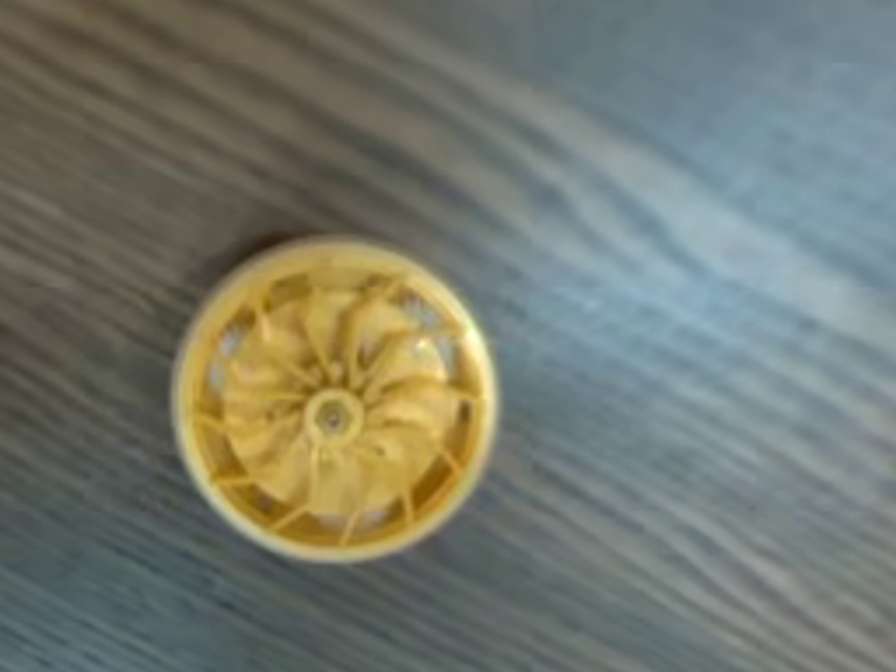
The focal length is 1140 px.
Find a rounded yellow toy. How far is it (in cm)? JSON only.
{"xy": [334, 365], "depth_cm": 17.7}
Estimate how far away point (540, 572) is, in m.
0.20
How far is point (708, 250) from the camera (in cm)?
19.2
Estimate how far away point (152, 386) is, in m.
0.20
